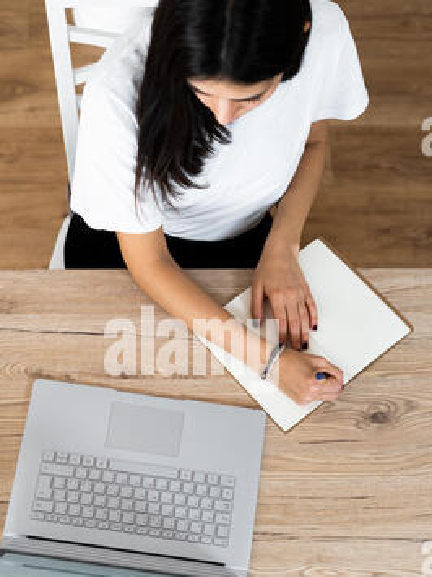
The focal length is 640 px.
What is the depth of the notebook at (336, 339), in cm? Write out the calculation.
Endpoints: (238, 384), (366, 280)
Actual size ≈ 25.2 cm
Apparent size = √((366 - 238)² + (384 - 280)²) = 165 px
Distance from the camera = focal length × actual size / apparent size = 640 × 25.2 / 165 = 97.7 cm
